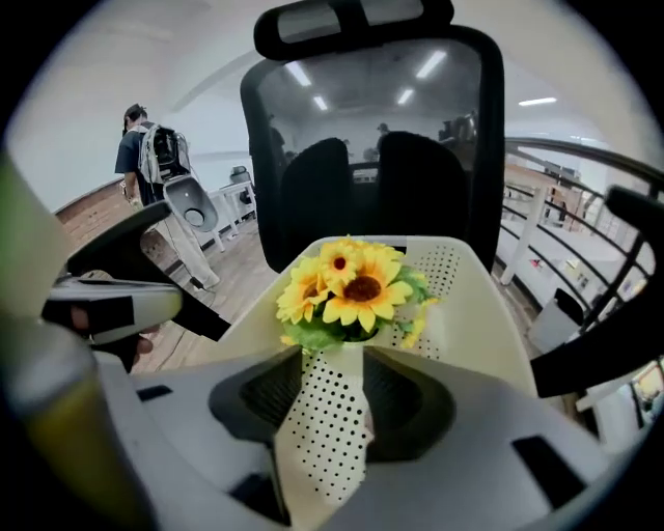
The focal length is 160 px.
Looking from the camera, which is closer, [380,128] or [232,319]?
[380,128]

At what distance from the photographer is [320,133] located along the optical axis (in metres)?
0.217

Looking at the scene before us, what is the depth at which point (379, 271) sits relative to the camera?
147 millimetres

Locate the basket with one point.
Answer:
[472,312]

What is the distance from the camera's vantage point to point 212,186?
213.2cm

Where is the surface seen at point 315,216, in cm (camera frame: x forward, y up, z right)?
(27.6, 9.1, -3.2)

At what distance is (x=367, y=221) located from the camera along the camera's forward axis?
0.827ft

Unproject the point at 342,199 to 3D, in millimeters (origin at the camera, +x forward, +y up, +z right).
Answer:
(249, 112, 16)

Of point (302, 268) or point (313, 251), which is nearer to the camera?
point (302, 268)

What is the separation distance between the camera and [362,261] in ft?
0.488

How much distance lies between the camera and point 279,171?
26.3 centimetres

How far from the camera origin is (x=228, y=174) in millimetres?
2449

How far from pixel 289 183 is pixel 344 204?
0.113 meters

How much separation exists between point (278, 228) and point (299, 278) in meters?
0.163

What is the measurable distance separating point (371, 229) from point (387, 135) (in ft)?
0.498

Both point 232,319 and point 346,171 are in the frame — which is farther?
point 232,319

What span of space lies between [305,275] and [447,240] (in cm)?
21.3

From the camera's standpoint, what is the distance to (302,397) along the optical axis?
18.4 centimetres

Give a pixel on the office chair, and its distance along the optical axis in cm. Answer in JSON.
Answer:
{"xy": [374, 134], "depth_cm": 19.2}
